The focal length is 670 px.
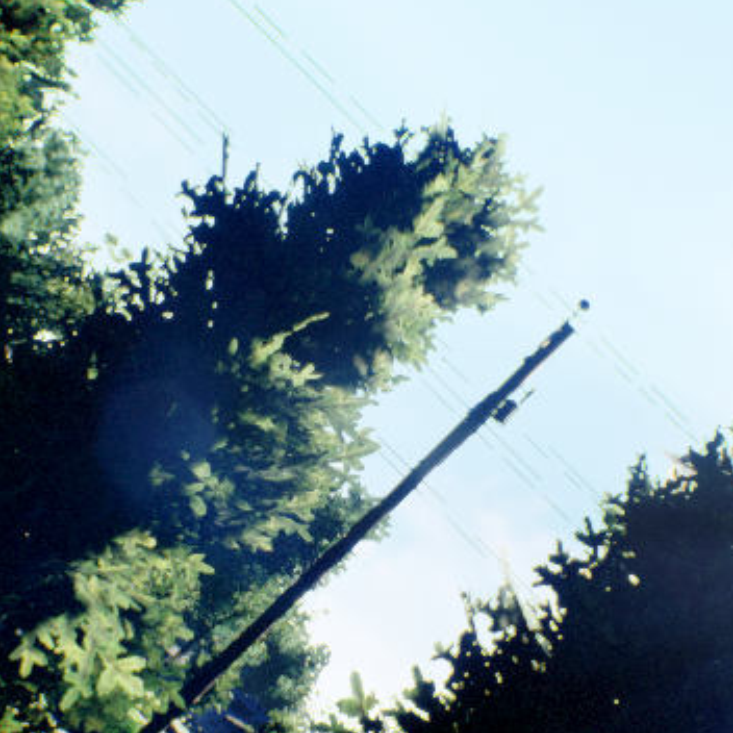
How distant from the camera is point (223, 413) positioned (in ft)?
19.5

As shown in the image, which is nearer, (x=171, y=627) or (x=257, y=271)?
(x=171, y=627)

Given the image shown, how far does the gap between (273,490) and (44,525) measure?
232 cm

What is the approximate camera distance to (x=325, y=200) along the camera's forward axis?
8.07 m

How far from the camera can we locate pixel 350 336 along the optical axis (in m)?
7.33

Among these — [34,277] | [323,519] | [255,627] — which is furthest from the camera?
[323,519]

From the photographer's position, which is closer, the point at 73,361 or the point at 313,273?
the point at 73,361

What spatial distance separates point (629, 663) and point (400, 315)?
13.1ft

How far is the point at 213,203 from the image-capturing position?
7466mm

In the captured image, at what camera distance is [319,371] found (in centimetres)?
754

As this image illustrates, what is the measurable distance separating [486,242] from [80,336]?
4619mm

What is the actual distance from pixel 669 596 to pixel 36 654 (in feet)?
21.7

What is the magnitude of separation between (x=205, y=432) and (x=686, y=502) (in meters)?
5.05

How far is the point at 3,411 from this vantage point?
5.52 metres

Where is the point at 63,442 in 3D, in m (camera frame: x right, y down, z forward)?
(-2.58, 0.65, 5.47)

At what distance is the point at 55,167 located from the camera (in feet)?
219

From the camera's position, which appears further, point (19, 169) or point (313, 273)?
point (19, 169)

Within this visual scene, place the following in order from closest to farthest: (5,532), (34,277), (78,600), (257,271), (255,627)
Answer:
(78,600)
(5,532)
(257,271)
(255,627)
(34,277)

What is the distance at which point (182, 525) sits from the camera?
5.91 m

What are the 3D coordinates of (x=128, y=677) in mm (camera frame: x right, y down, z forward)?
(-1896, 2463, 4889)

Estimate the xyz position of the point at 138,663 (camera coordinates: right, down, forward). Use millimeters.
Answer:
(-1846, 2391, 4997)

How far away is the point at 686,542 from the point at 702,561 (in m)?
0.23

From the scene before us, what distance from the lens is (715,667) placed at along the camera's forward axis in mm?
5824
